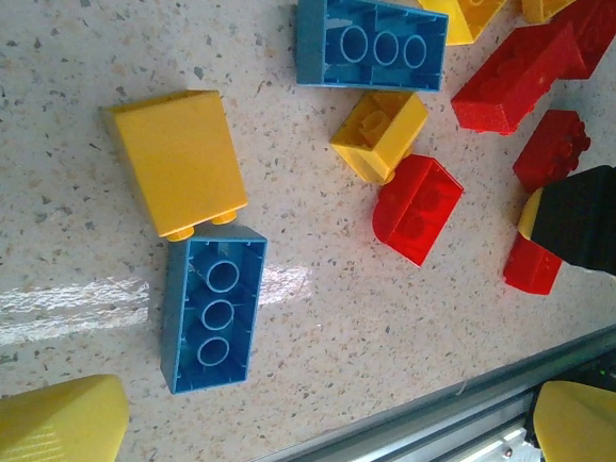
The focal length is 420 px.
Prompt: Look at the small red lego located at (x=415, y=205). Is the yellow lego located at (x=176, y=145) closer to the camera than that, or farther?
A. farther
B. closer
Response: B

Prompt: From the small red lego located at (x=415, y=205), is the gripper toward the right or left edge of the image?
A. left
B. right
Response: A

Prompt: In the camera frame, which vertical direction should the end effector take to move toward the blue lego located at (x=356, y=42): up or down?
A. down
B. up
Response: B

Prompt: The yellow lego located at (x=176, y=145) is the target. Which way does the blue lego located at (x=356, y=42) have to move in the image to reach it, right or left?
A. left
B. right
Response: A

